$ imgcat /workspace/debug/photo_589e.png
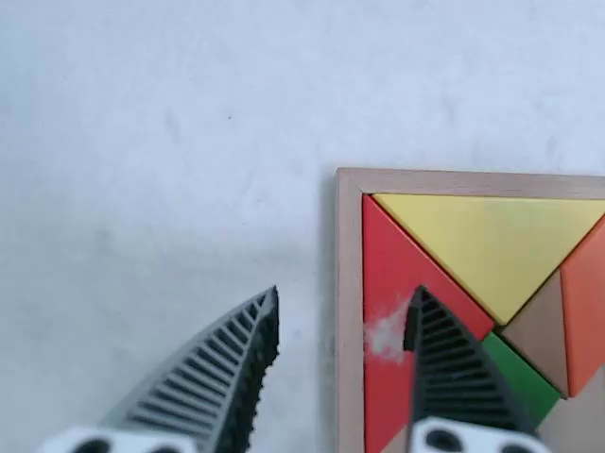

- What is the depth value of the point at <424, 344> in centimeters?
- Approximately 10.2 cm
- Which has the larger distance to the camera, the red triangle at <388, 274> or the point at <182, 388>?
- The red triangle at <388, 274>
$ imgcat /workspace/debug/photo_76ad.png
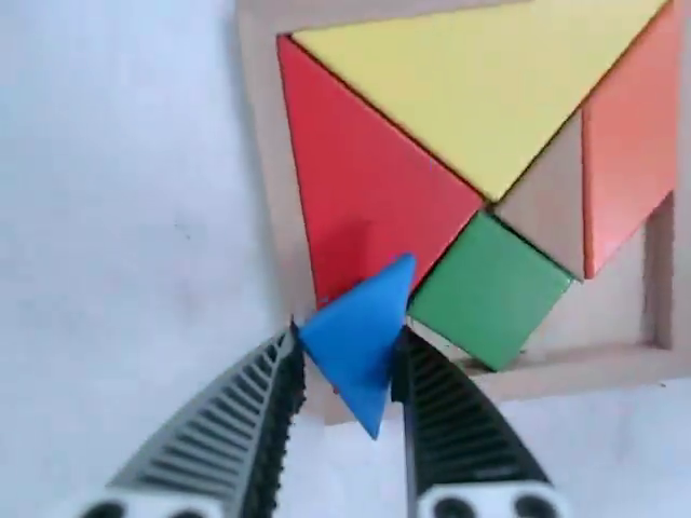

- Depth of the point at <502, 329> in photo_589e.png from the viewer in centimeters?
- Approximately 15.8 cm
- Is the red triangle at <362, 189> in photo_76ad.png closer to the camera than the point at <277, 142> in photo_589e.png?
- Yes
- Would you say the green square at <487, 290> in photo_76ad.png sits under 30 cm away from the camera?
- Yes
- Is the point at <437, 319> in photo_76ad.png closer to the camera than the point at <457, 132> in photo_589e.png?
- Yes
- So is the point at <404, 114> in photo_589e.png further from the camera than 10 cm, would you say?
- Yes
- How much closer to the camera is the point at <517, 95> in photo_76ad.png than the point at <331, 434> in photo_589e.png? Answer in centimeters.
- 3.2 cm
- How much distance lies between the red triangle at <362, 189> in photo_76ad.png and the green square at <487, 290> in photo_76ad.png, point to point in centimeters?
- Approximately 4.6 cm
